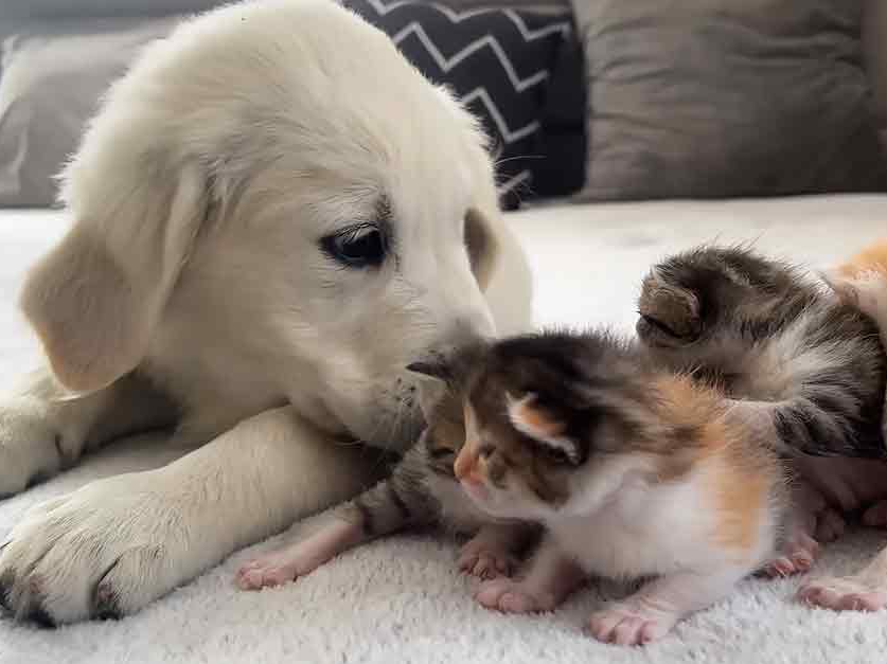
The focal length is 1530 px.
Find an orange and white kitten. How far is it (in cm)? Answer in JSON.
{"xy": [617, 478], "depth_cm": 43.5}
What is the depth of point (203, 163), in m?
0.562
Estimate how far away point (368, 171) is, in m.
0.549
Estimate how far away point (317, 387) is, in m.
0.555
